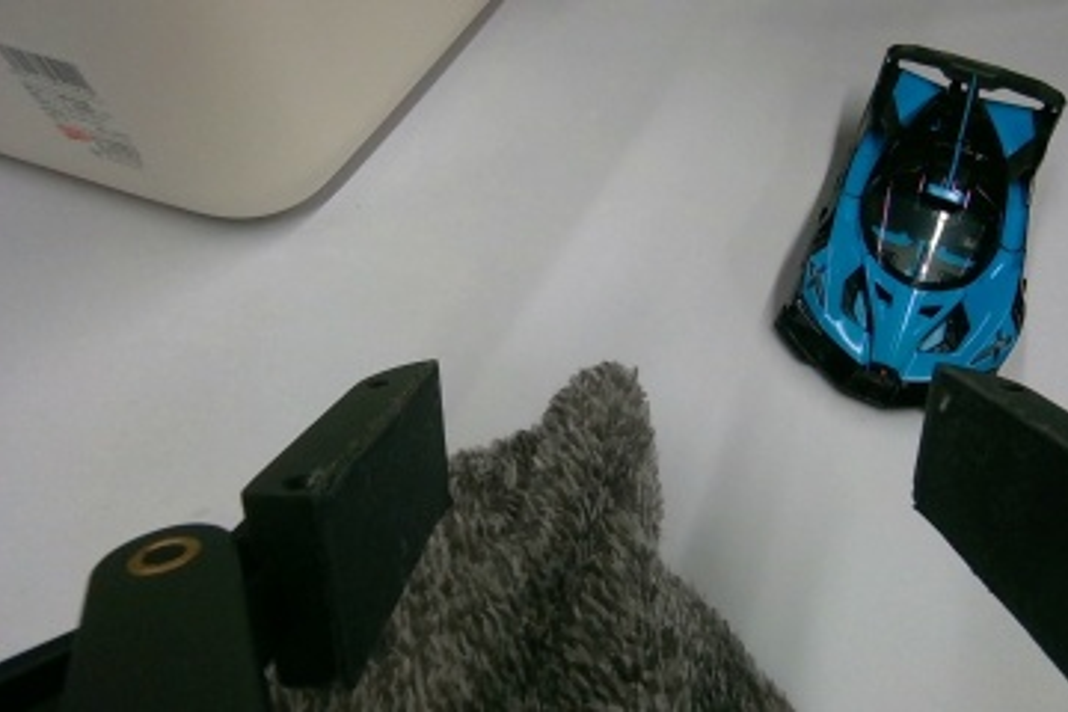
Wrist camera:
What would you say the width of the car at [903, 304] is, in centimetres?
=> 6.6 centimeters
Of the grey fuzzy cloth at [550, 621] and the car at [903, 304], which is a longer way from the camera?
=> Farther: the car
